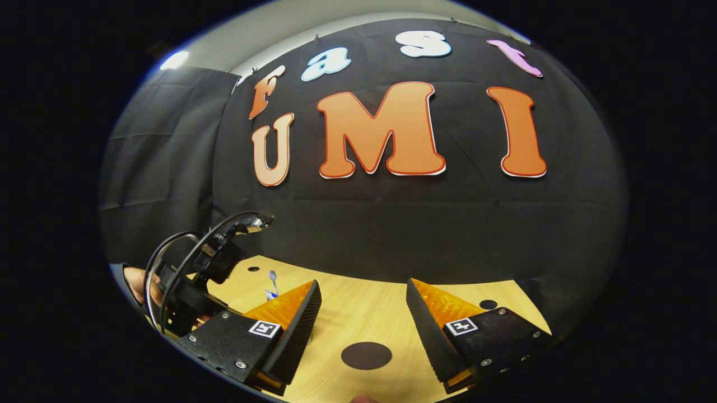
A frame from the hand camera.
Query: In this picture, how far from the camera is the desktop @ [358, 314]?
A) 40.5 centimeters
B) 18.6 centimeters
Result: A
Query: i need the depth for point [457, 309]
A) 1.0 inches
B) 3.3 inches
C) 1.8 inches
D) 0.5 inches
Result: B
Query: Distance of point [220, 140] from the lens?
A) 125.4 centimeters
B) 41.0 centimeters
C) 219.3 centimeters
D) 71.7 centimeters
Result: D
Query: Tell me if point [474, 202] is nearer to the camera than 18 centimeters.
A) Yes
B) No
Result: B
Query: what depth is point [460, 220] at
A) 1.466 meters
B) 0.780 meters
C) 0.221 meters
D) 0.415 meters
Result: D
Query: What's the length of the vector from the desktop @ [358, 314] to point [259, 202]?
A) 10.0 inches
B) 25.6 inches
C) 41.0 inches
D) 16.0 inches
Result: B
